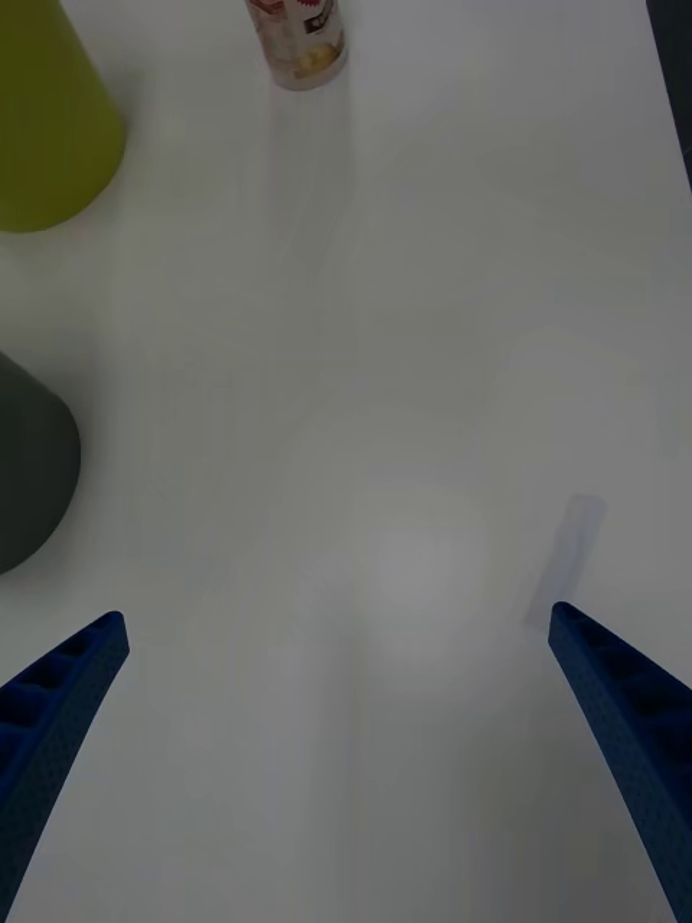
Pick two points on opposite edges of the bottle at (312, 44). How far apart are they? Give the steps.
Actual size ≈ 6.7 cm
Opposite edges: (261, 44), (343, 44)
Size in the image = 343 − 261 = 82 px
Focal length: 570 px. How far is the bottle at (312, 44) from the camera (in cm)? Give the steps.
Depth = focal length × actual size / size in the image = 570 × 6.7 / 82 = 46.6 cm
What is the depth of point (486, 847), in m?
0.286
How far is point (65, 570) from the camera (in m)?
0.396
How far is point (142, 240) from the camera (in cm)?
46.9
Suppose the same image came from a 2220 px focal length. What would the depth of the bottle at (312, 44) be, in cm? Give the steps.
Depth = focal length × actual size / size in the image = 2220 × 6.7 / 82 = 181.4 cm
